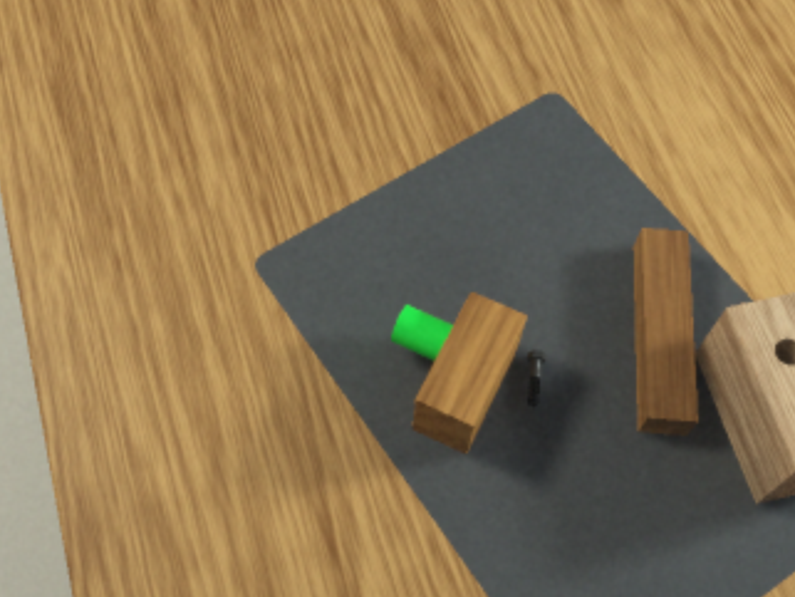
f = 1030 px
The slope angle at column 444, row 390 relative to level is 0°.
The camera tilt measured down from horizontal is 62°.
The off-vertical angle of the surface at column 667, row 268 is 90°.
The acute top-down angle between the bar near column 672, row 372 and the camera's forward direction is 1°.
